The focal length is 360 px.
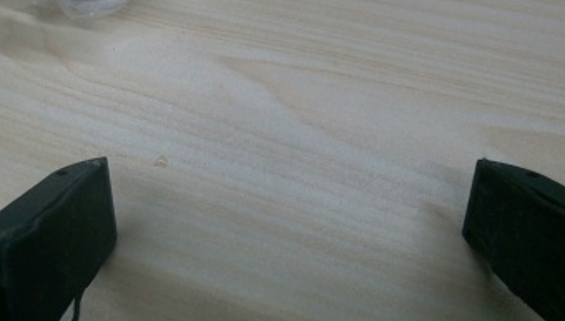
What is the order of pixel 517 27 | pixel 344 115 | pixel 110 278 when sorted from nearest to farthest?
pixel 110 278 → pixel 344 115 → pixel 517 27

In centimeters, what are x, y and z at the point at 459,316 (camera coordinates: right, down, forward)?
(4.3, 3.8, 9.3)

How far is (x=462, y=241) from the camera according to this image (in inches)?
3.99

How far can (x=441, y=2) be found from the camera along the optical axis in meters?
0.14

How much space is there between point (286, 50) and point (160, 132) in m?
0.05

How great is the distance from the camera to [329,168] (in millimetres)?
107

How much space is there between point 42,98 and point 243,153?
69 mm

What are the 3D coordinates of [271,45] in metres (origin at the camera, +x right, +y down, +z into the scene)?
(-0.004, -0.040, 0.125)

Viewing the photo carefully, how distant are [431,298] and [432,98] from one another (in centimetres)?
6.1

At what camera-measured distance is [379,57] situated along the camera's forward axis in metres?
0.13

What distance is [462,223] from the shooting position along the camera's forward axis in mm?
104

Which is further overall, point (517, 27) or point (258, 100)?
point (517, 27)

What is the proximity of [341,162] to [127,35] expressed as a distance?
0.09 m

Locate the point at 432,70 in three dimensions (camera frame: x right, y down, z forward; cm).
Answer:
(5.1, -3.0, 12.5)

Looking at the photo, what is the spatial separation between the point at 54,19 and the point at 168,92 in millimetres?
57

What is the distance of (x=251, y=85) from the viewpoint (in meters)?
0.12

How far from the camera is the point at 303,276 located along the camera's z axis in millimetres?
94

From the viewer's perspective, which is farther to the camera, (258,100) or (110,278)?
(258,100)

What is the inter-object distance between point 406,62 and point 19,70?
0.13 meters

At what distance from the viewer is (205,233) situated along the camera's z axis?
97 mm

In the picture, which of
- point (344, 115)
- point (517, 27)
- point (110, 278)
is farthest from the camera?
point (517, 27)

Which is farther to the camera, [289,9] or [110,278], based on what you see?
[289,9]

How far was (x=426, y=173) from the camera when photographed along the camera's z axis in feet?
0.36
